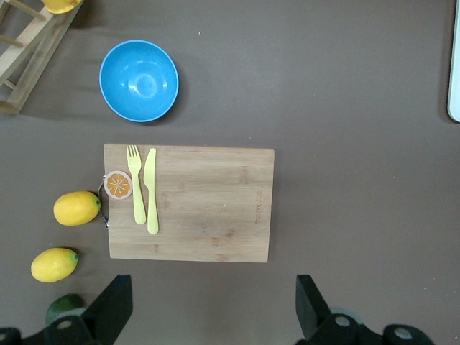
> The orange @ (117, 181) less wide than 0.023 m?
no
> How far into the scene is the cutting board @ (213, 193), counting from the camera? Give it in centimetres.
55.3
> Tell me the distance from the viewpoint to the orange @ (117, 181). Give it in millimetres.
541
